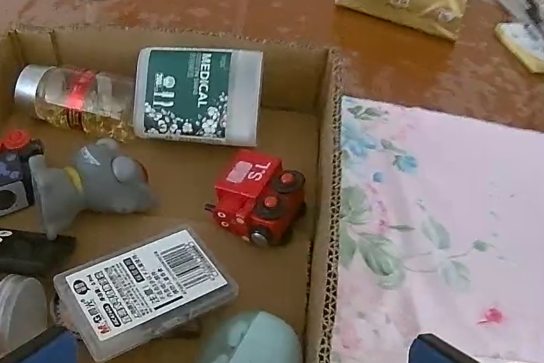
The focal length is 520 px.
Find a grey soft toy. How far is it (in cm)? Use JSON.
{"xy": [102, 179], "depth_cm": 29.2}
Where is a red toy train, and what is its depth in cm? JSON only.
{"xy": [260, 198], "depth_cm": 29.8}
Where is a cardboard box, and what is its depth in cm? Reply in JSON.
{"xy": [290, 282], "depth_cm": 29.8}
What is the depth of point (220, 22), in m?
0.47
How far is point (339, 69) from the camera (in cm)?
32.7
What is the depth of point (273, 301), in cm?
29.2
